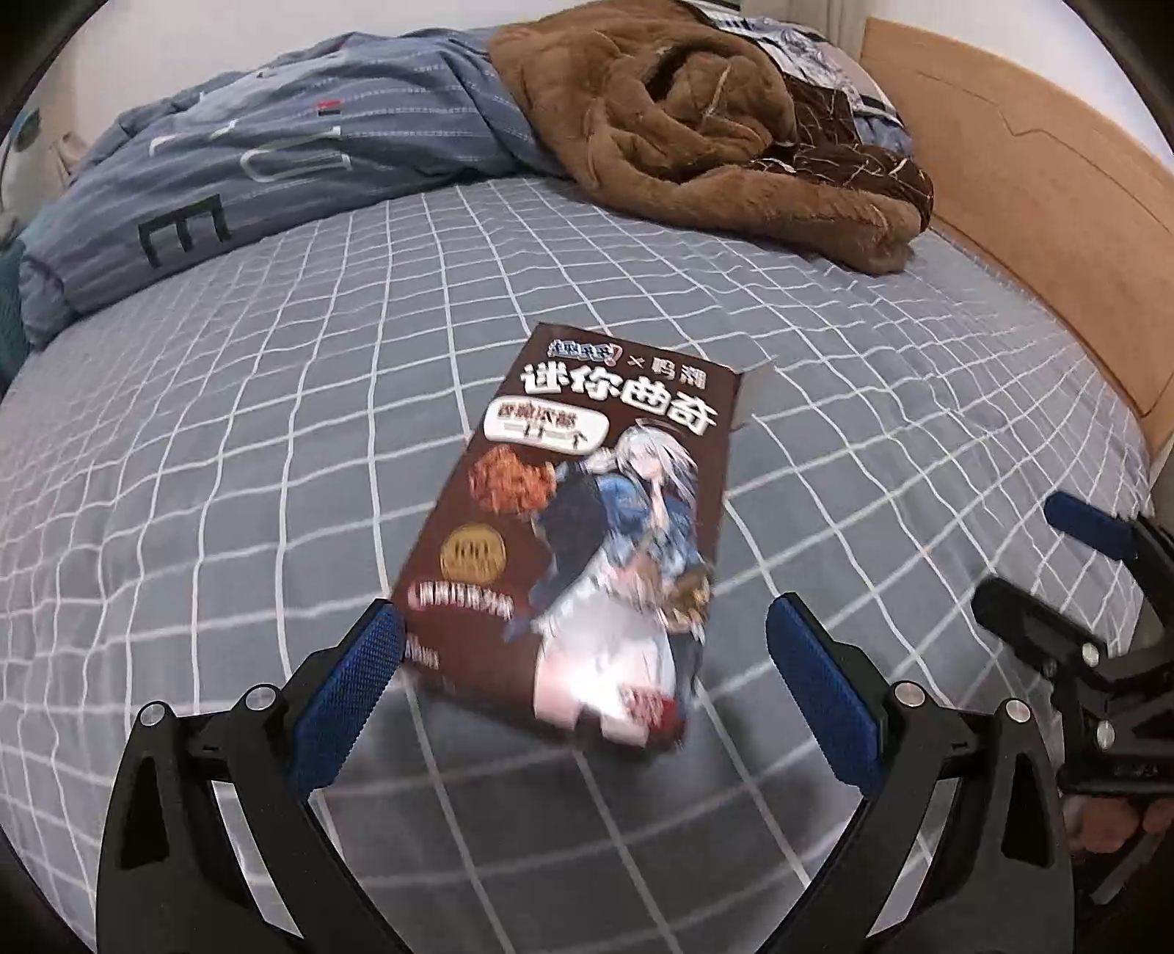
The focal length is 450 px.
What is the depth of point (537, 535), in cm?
12.8
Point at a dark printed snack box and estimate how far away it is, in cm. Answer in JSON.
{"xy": [552, 591], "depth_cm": 11.9}
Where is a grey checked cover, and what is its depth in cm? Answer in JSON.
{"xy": [226, 459], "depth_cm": 19.6}
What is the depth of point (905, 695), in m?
0.06
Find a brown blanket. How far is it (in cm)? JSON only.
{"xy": [670, 117], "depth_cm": 41.5}
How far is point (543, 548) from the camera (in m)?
0.13
